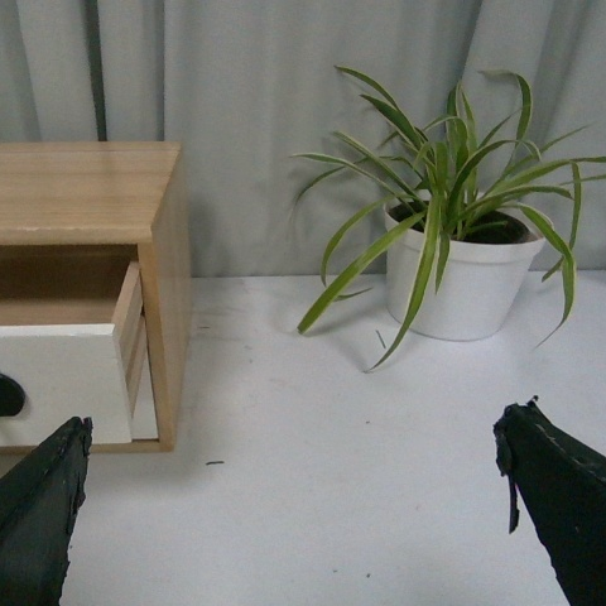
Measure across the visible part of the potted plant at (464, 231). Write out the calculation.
True size ≈ 27.6 cm
Edges: (462, 338), (468, 97)
Size in pixels = √((468 - 462)² + (338 - 97)²) = 241 px
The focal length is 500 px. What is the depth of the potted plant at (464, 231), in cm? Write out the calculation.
Depth = focal length × true size / size in pixels = 500 × 27.6 / 241 = 57.3 cm
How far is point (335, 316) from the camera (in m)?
0.622
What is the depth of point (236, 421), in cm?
46.7
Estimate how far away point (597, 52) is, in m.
0.539
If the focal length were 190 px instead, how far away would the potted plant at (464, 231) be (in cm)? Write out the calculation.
Depth = focal length × true size / size in pixels = 190 × 27.6 / 241 = 21.8 cm
